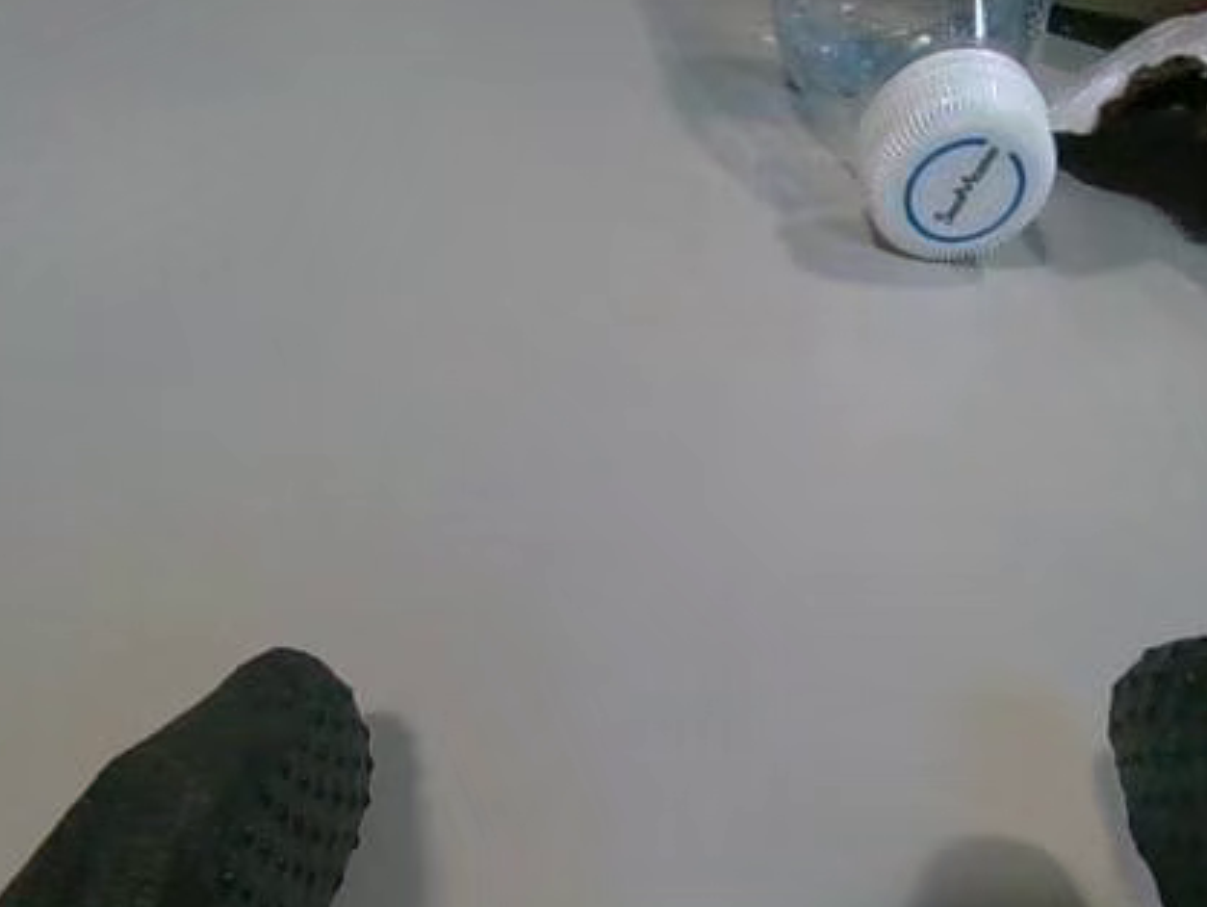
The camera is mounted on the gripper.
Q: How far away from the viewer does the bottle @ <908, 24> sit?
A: 19.9 cm
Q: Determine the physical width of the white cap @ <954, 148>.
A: 2.8 cm
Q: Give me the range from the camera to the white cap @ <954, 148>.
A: 17.6 cm
